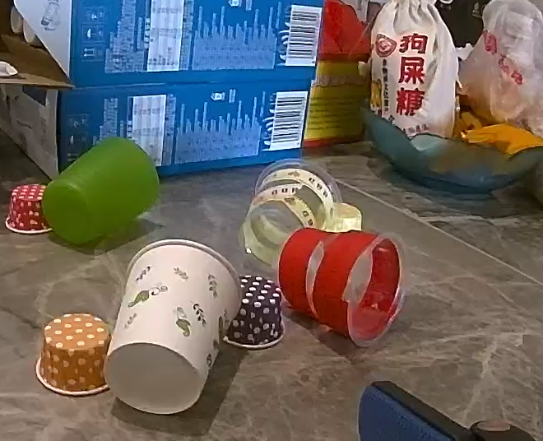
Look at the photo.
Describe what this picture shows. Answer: Several cups and polka-dot baking cups are scattered on a grey marbled surface, with blue boxes, a glass bowl and bags behind them.
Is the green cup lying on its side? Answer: Yes, the green cup is tipped over on its side.
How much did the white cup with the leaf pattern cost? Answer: Can't tell from the photo.
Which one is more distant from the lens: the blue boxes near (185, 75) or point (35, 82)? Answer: In terms of distance to the camera, between the blue boxes near (185, 75) and point (35, 82) the larger belongs to the blue boxes near (185, 75).
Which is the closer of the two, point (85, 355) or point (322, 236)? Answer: Of point (85, 355) and point (322, 236), the shallower in depth is point (85, 355).
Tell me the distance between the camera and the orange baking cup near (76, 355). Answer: The orange baking cup near (76, 355) sits 31.5 cm from the camera.
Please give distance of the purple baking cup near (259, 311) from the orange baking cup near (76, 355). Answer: The real-world distance between the purple baking cup near (259, 311) and the orange baking cup near (76, 355) is approximately 12.1 cm.
